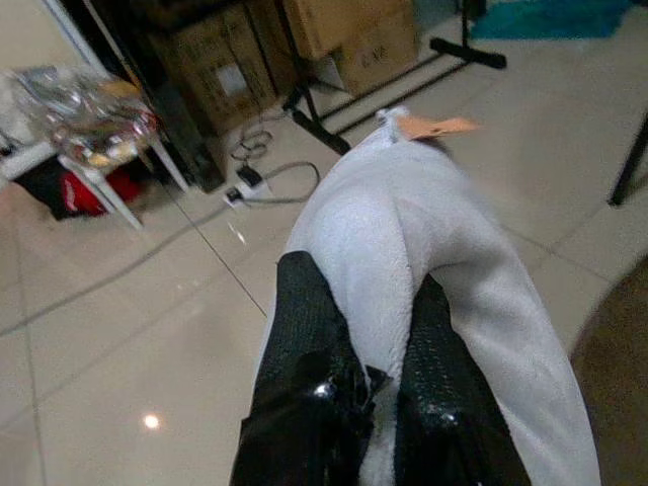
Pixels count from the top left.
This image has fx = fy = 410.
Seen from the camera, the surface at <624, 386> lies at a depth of 13.8 in.
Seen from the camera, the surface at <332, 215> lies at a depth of 3.0 in.
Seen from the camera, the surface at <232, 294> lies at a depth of 40.8 in.
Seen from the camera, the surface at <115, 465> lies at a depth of 32.9 in.
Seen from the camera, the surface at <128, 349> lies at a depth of 39.8 in.
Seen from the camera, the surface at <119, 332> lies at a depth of 41.5 in.
